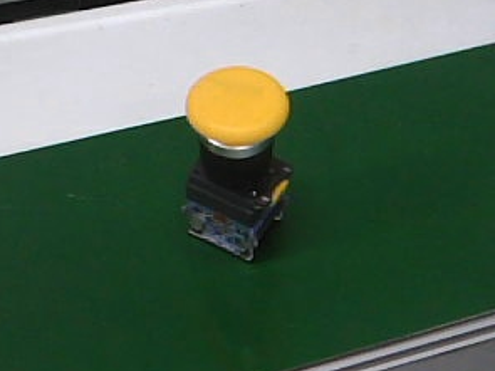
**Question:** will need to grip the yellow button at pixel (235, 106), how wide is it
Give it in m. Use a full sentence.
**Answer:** In reality, the yellow button at pixel (235, 106) is 0.036 m wide.

